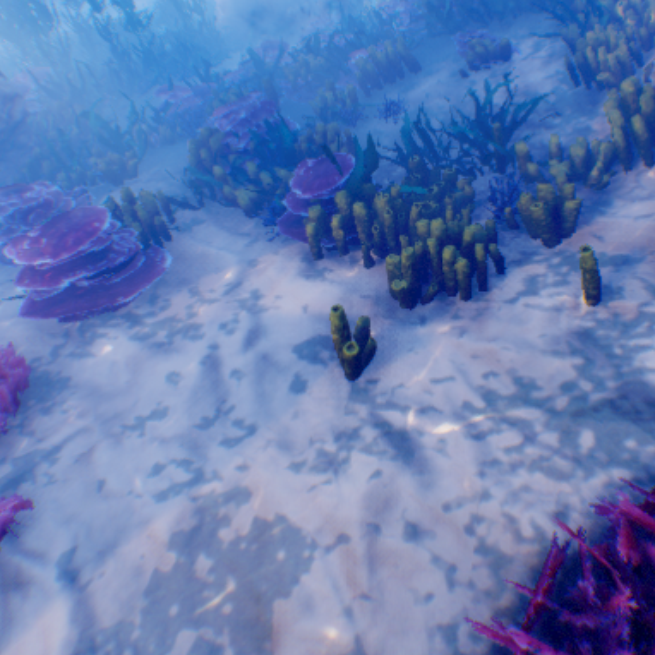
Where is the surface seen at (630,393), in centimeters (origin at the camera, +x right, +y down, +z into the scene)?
(223, 48, 391)

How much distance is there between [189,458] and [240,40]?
17.3 m

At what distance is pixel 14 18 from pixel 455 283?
504 inches

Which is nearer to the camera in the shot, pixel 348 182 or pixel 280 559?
pixel 280 559

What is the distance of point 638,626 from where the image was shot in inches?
110

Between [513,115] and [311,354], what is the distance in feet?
16.6

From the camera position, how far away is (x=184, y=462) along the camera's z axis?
4.65 meters

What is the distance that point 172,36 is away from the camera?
16.6 meters

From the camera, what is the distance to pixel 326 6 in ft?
52.9

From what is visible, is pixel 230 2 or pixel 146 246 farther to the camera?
pixel 230 2

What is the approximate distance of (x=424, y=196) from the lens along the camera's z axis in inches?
252

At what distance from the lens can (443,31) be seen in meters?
10.3

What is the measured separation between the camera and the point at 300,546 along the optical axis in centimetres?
388

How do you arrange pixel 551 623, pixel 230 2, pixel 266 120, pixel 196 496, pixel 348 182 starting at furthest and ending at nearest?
pixel 230 2
pixel 266 120
pixel 348 182
pixel 196 496
pixel 551 623

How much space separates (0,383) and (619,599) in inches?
206

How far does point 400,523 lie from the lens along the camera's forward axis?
12.5ft

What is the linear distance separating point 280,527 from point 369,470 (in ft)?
2.31

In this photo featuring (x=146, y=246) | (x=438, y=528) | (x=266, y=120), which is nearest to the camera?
(x=438, y=528)

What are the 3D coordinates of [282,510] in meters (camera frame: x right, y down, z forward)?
(-0.29, 1.24, 4.10)

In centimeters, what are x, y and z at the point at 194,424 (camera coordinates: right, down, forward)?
(-108, 77, 493)

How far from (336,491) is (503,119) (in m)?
5.37

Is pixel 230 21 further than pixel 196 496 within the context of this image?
Yes

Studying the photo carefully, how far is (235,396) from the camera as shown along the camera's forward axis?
5.05 m
